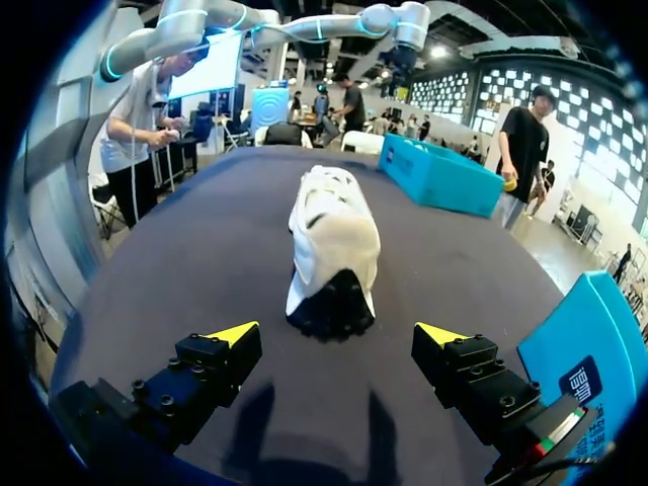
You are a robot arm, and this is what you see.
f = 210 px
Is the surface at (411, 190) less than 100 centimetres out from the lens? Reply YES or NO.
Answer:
YES
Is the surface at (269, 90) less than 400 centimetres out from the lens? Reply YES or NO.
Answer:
YES
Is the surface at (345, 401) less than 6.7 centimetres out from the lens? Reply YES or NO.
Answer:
NO
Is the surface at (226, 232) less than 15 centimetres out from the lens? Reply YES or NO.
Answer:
NO
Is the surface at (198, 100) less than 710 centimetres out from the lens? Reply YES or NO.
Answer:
YES
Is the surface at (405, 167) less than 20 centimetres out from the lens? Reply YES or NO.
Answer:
NO
